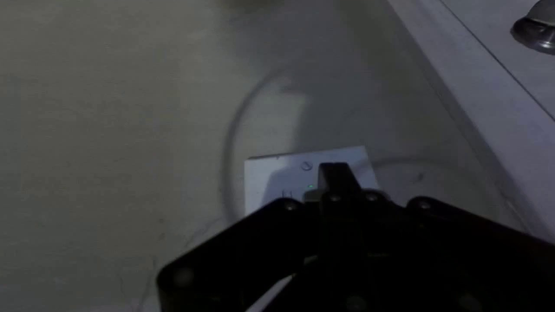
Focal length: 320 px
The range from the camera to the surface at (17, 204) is 20.5 cm.
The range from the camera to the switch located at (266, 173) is 19.9 cm.
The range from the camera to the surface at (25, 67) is 31.9 cm.
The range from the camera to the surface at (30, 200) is 20.5 cm.
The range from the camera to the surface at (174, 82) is 28.1 cm.
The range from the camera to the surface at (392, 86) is 25.1 cm.
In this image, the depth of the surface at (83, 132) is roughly 24.5 cm.
